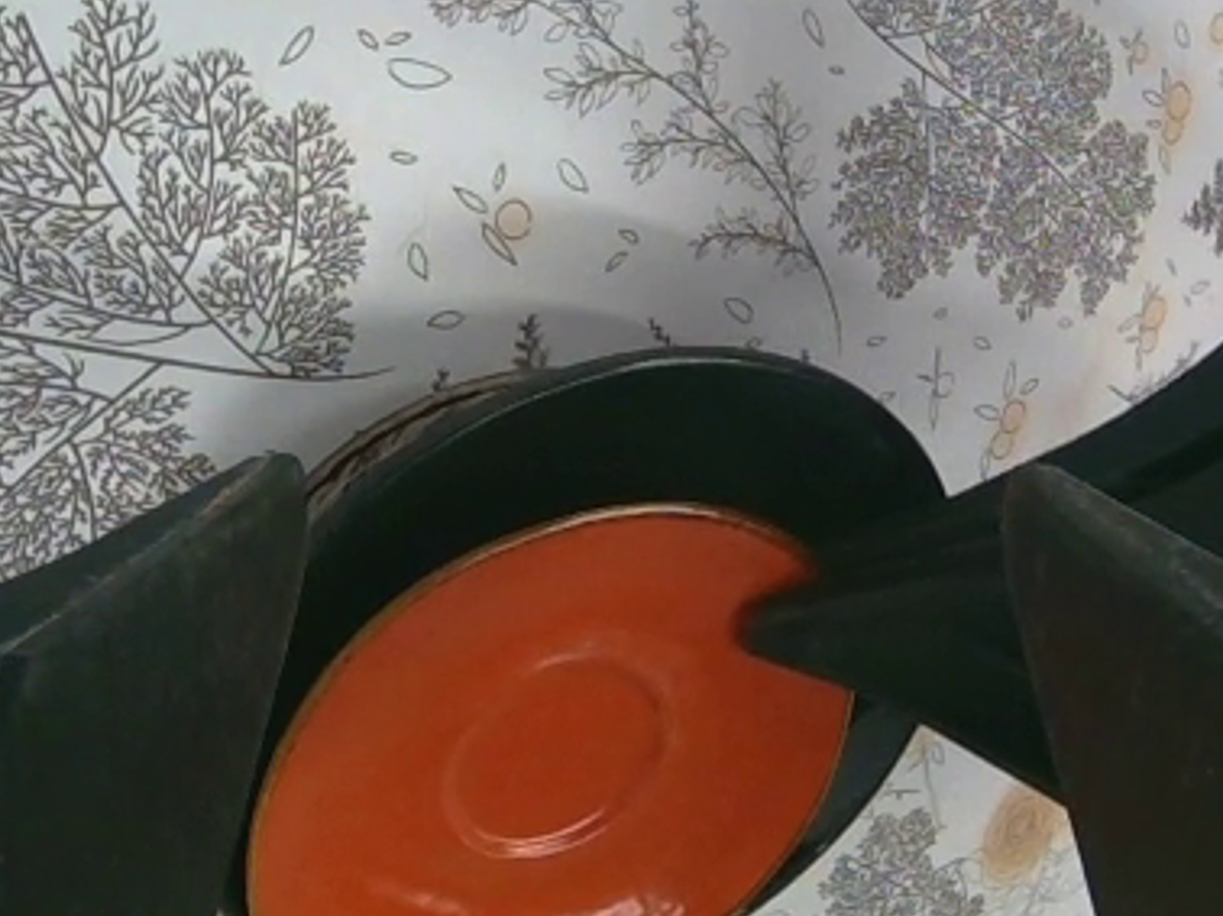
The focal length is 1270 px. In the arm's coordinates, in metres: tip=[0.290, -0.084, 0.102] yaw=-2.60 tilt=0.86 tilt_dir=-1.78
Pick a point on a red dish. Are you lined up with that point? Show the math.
Red dish: pixel (535, 788)
Where the gripper would land if lowered straight down: (343, 329)
Gap right in the picture ≈ 0.023 m
Gap up in the picture ≈ -0.088 m
Picture right, in the arm's axes = (cos(yaw), sin(yaw)) = (cos(-2.60), sin(-2.60)) = (-0.857, -0.516)
Picture up, in the arm's axes = (-sin(yaw), cos(yaw)) = (0.516, -0.857)
Move = gap right * picture right + gap up * picture up = 0.023 * (-0.857, -0.516) + (-0.088) * (0.516, -0.857) = (-0.065, 0.064) m
New position = tip + move = (0.290, -0.084) + (-0.065, 0.064) = (0.225, -0.020) m
Distance to move = sqrt((-0.065)^2 + 0.064^2) = 0.091 m
Lined up (within 0.02 m)? 0.091 >= 0.02, so no
